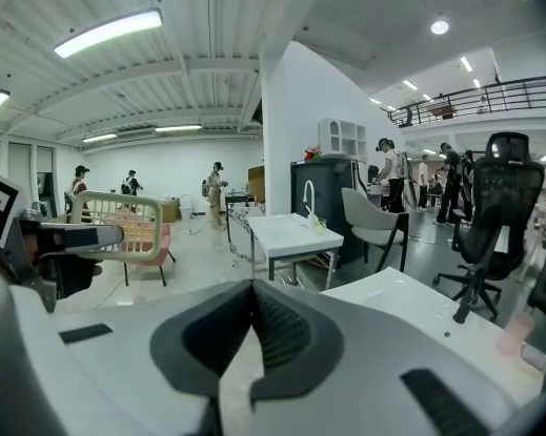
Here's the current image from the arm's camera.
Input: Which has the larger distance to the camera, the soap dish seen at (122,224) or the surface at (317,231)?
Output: the surface at (317,231)
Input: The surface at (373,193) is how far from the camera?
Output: 240 centimetres
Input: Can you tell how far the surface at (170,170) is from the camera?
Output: 387 centimetres
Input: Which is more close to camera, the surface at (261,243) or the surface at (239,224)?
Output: the surface at (261,243)
